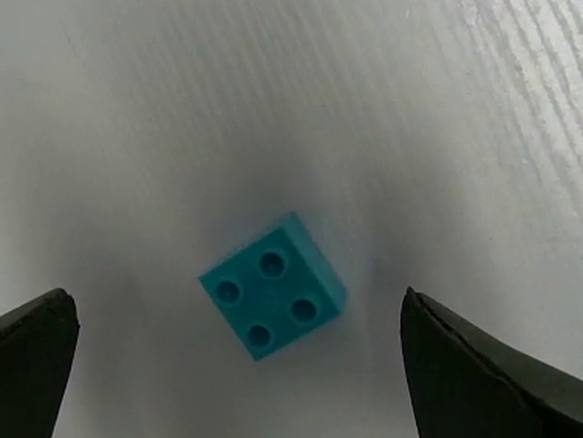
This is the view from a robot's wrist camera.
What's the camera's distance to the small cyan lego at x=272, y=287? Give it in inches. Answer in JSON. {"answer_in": 6.9}
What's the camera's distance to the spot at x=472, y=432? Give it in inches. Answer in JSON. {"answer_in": 4.0}
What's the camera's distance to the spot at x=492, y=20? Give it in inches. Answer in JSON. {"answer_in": 6.6}
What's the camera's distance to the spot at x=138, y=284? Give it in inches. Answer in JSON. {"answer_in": 8.1}
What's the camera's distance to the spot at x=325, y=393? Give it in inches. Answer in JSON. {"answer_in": 7.9}
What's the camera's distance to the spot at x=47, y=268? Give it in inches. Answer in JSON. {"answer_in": 8.3}
